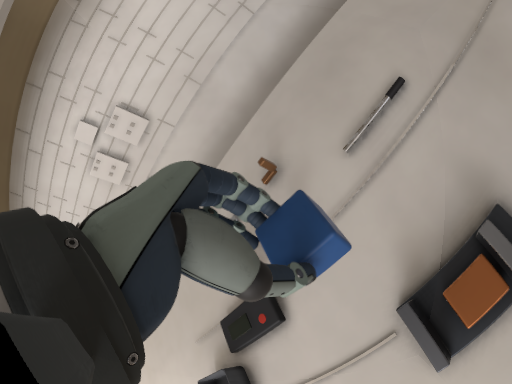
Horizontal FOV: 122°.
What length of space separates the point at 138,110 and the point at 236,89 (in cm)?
44.0

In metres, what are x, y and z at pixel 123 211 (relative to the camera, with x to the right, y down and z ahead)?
(-0.040, 0.006, 0.065)

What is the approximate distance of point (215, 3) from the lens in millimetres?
726

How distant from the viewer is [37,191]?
34.19 inches

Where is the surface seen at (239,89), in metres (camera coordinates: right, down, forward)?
(-0.074, -0.462, 1.017)

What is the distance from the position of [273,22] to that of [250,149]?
71.8cm

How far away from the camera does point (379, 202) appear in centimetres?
28.5

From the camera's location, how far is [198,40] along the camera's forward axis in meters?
0.804

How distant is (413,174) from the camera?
0.258 m

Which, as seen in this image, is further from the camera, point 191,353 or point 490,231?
point 191,353

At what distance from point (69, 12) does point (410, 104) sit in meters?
1.080

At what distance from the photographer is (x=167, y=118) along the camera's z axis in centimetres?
96.5

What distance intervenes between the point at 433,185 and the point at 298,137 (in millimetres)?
258

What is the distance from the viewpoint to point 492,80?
183mm

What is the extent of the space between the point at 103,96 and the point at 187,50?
15.29 inches

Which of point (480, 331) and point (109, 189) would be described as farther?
point (109, 189)

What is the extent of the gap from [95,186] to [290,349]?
1128mm

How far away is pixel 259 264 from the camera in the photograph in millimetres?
93

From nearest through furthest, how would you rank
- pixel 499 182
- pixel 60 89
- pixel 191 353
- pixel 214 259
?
1. pixel 214 259
2. pixel 499 182
3. pixel 191 353
4. pixel 60 89

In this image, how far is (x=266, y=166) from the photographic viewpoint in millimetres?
430

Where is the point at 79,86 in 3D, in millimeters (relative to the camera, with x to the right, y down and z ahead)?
(-703, -420, 715)

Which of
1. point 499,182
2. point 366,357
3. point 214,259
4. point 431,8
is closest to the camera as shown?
point 214,259

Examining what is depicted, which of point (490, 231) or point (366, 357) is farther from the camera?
point (366, 357)
